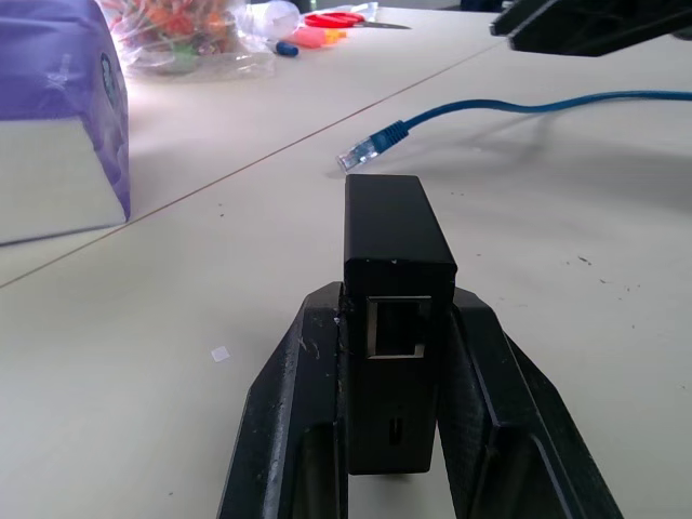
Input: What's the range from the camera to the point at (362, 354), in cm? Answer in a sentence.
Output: The point at (362, 354) has a depth from the camera of 7.9 cm.
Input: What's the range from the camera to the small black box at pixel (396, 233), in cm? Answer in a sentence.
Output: The small black box at pixel (396, 233) has a depth from the camera of 8.2 cm.
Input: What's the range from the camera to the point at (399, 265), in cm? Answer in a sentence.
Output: The point at (399, 265) has a depth from the camera of 7.3 cm.
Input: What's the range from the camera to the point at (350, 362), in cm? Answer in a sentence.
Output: The point at (350, 362) has a depth from the camera of 7.9 cm.
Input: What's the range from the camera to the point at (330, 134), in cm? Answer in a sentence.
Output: The point at (330, 134) has a depth from the camera of 28.0 cm.
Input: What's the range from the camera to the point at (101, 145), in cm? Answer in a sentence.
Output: The point at (101, 145) has a depth from the camera of 17.4 cm.
